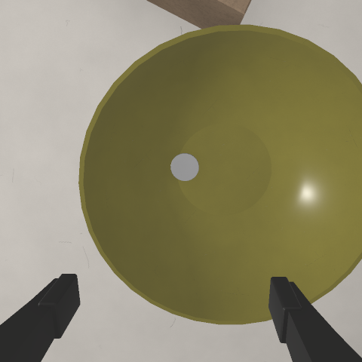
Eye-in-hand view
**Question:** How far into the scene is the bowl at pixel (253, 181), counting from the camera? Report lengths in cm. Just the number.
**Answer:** 24.9

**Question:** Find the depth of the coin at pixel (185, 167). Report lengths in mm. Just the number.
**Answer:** 247

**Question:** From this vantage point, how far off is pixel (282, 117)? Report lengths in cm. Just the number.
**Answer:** 22.4

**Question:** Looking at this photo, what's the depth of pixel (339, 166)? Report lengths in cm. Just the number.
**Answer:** 20.9

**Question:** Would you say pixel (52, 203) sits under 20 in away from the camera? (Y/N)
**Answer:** Y

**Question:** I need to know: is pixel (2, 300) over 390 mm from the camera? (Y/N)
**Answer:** N

